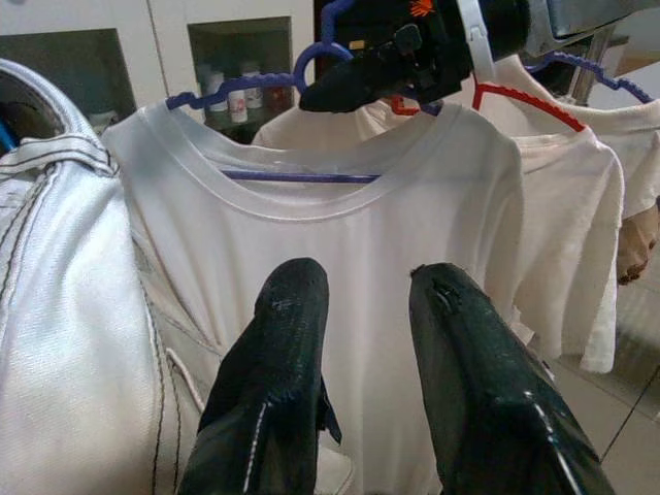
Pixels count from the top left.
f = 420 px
Figure out whether the spot at pixel <192, 65> or the spot at pixel <122, 25> is nearer the camera.
the spot at pixel <122, 25>

Between the spot at pixel <122, 44> and the spot at pixel <294, 204>, how far is it?
597 mm

How far from the camera would you say the spot at pixel <479, 17> is?
208 mm

Work out how far the spot at pixel <278, 135> is from the spot at pixel <421, 111>.
138 mm

